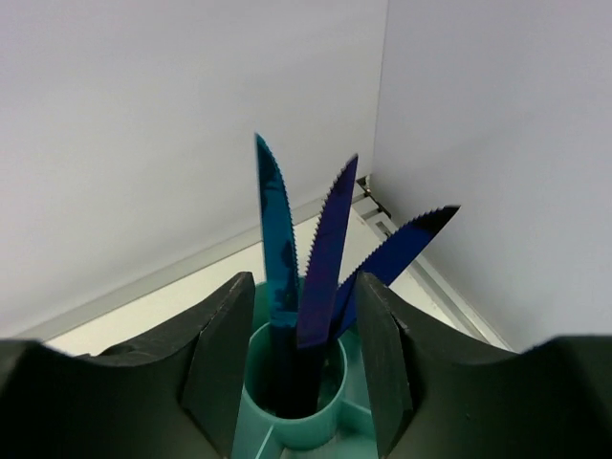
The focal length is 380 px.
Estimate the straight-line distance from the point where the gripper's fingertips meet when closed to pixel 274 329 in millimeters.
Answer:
78

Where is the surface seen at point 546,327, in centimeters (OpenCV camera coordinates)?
(20.9, 8.5, 32.0)

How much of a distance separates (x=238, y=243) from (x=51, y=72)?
0.243 metres

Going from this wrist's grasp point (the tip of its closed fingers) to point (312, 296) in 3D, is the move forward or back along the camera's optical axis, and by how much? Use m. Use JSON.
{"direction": "forward", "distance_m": 0.050}

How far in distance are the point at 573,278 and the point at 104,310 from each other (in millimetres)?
419

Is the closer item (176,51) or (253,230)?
(176,51)

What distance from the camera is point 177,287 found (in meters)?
0.390

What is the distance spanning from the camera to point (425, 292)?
373 millimetres

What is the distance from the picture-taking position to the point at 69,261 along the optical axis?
352mm

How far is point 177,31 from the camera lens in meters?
0.263

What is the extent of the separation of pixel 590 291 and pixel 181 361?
0.305 metres

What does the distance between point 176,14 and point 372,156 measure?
0.918 feet

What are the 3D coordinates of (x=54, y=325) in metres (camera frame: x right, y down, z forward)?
(-0.249, 0.098, 0.374)

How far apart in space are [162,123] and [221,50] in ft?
0.248

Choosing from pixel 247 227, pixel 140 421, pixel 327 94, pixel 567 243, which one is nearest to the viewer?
pixel 140 421

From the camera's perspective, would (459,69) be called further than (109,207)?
No

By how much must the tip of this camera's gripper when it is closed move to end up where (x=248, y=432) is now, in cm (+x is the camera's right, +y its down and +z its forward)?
(-3.5, 11.0, 8.9)

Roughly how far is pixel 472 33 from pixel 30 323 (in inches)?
18.64

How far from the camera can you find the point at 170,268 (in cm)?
41.6

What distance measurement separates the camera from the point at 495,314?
0.368m

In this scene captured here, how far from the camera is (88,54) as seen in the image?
0.247 meters

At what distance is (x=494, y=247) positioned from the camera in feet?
1.107

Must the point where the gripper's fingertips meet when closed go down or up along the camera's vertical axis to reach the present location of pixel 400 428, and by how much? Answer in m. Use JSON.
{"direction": "down", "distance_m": 0.021}

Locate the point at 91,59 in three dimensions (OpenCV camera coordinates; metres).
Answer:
(-0.141, -0.113, 0.249)

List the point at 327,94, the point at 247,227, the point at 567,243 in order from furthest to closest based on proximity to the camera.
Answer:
1. the point at 247,227
2. the point at 327,94
3. the point at 567,243

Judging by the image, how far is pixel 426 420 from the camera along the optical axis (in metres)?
0.062

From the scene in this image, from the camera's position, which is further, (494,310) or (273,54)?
(494,310)
